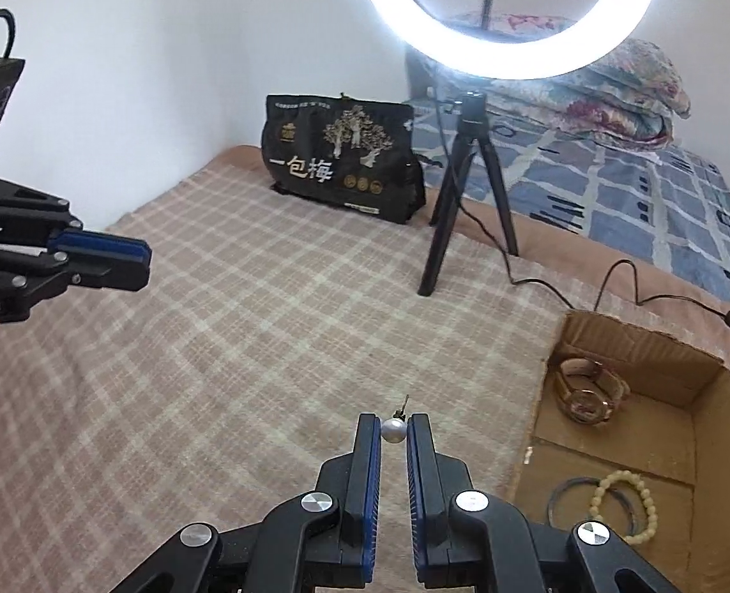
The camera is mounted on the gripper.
From the look of it, the surface at <350, 51> is 0.814 metres from the camera.
From where the picture was taken, the surface at <363, 322> is about 0.357 metres away.
The surface at <661, 495> is at a depth of 0.199 metres.
Measured from the camera, the farther of the surface at <227, 73> and the surface at <685, 325> is the surface at <227, 73>.
Between the surface at <266, 86> and the surface at <691, 142>, the greater distance from the camera belongs to the surface at <691, 142>.
